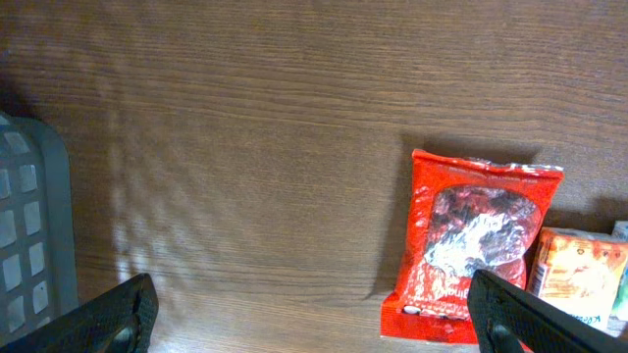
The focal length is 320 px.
**Which side of the fingers is the red snack bag at pixel (481, 200) on, and how far over? (in cm) Format: JSON Positive means right.**
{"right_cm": 12.8}

**how much further forward from fingertips to the red snack bag at pixel (481, 200)
(in cm) Format: JSON**
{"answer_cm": 14.0}

